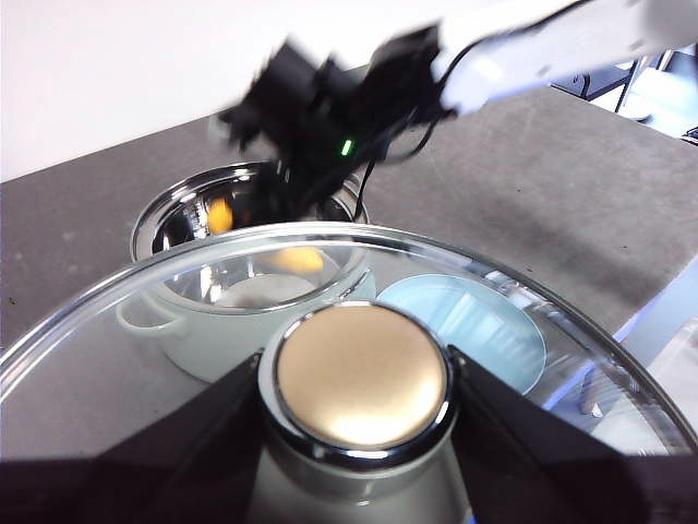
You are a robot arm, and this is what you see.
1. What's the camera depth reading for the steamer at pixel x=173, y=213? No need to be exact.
549 mm.
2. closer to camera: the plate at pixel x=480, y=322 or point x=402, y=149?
The plate at pixel x=480, y=322.
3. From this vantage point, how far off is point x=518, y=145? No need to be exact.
883 mm.
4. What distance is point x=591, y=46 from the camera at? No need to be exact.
384 mm.
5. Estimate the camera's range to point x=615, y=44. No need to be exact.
378 mm.
